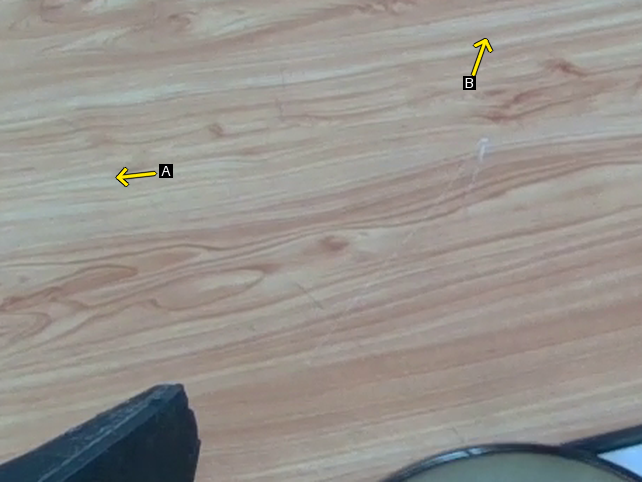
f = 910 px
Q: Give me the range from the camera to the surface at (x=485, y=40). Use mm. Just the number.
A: 432
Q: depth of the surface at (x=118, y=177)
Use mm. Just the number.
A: 409
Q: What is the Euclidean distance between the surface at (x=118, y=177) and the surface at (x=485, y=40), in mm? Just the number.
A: 179
